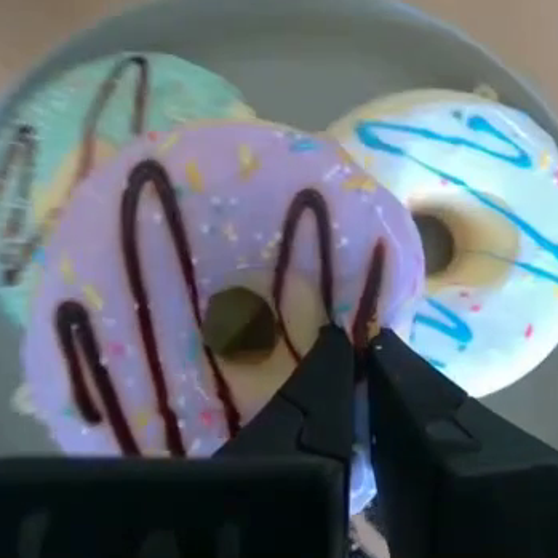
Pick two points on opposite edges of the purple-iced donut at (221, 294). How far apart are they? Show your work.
Real size ≈ 8.4 cm
Edge pixels: (31, 391), (364, 172)
Size in the image = √((364 - 31)² + (391 - 172)²) = 399 px
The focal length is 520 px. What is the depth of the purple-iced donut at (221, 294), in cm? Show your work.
Depth = focal length · real size / size in the image = 520 · 8.4 / 399 = 10.9 cm
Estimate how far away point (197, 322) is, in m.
0.11
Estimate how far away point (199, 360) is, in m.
0.11
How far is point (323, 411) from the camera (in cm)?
7.0
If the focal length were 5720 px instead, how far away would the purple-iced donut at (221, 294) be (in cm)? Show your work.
Depth = focal length · real size / size in the image = 5720 · 8.4 / 399 = 120.4 cm
